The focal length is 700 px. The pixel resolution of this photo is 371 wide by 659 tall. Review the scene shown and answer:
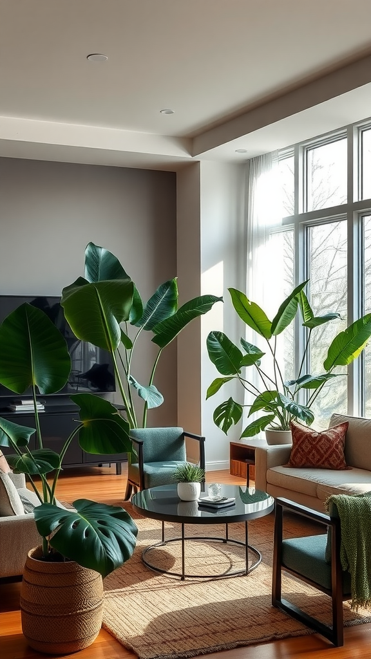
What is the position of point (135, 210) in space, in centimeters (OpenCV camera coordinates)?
(-55, -132, 776)

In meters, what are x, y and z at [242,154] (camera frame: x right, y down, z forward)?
(0.57, -1.75, 7.00)

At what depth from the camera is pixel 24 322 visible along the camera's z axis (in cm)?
303

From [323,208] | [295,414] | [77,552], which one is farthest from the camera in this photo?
[323,208]

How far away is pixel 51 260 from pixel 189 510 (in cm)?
406

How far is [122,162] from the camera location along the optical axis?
7.34m

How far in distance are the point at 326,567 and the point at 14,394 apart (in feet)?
14.3

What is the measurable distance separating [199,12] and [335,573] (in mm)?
3262

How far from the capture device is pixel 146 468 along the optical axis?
5250 mm

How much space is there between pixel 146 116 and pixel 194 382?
2.75m

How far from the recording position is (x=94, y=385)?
721 centimetres

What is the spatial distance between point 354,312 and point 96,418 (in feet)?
11.4

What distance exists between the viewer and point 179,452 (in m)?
5.60

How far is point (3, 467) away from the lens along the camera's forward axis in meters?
4.33

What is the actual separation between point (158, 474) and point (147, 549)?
749mm

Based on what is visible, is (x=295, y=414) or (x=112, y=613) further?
(x=295, y=414)

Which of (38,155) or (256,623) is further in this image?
(38,155)

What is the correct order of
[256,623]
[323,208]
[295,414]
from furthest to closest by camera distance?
[323,208]
[295,414]
[256,623]

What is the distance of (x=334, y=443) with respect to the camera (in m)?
5.12

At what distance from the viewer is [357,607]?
10.4ft

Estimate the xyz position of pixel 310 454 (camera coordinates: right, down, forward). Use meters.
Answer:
(0.92, 0.91, 5.14)

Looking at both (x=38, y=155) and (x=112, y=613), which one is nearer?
(x=112, y=613)

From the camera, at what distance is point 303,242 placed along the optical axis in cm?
678
